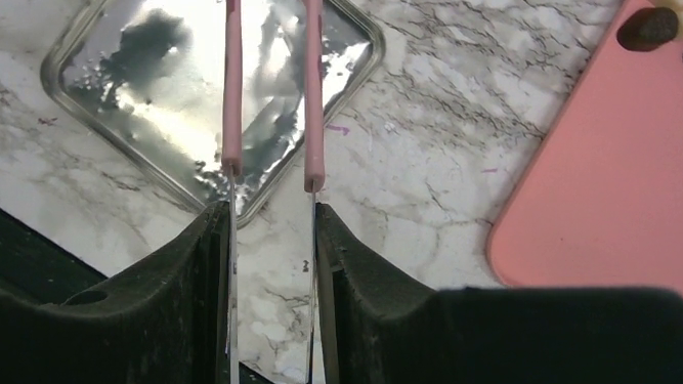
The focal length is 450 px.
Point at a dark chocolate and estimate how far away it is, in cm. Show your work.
Position in the image: (649, 30)
Endpoints: (648, 8), (648, 50)
Span in pixels = 50 - 8 = 42 px
Real span ≈ 2.9 cm
Distance = focal length · real span / span in pixels = 450 · 2.9 / 42 = 31.1 cm
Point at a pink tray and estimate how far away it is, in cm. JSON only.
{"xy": [610, 219], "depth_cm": 33.3}
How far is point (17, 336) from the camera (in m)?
0.04
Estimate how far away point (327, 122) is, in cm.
32.5
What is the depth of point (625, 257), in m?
0.34
